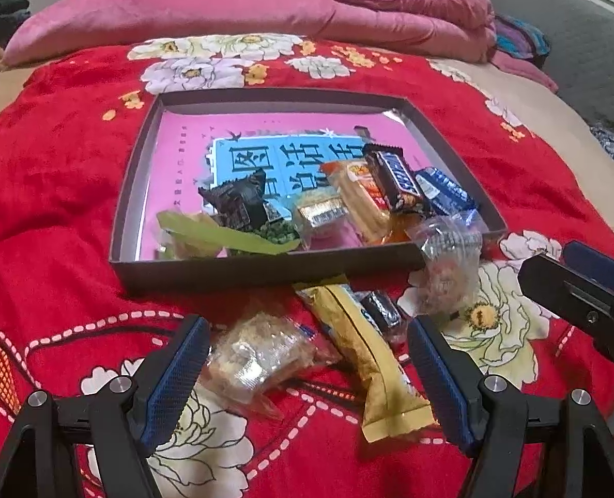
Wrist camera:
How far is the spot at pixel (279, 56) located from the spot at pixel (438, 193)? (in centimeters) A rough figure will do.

Roughly 37 centimeters in a straight line.

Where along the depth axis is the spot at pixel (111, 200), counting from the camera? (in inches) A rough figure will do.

9 inches from the camera.

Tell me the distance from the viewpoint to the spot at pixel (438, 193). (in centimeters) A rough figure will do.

It's 26 centimeters away.

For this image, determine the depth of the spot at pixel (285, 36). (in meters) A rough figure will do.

It's about 0.49 meters away.

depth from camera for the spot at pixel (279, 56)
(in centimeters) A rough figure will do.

I'd say 45 centimeters.

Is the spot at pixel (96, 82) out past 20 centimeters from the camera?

yes

